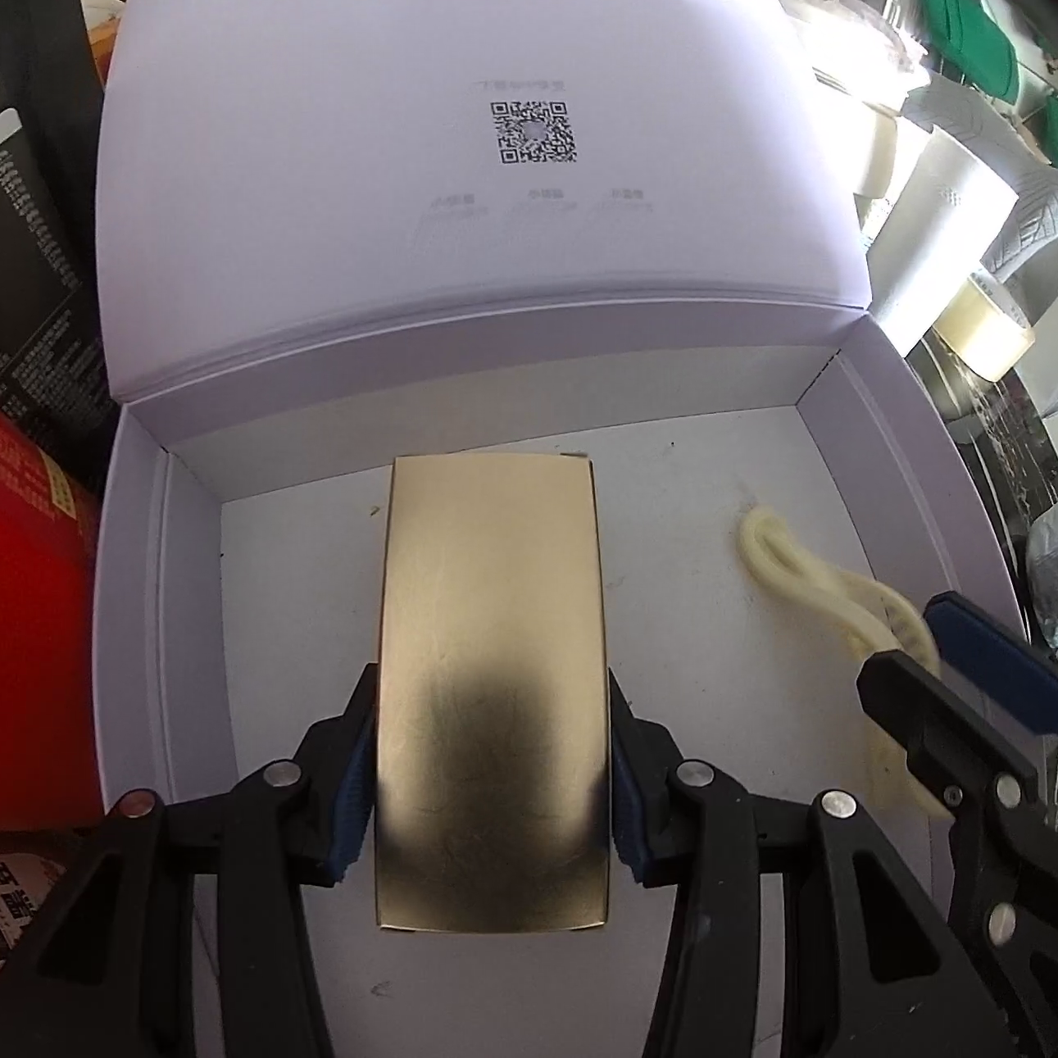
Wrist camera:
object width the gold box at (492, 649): 44 mm
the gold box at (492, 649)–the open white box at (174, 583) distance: 82 mm
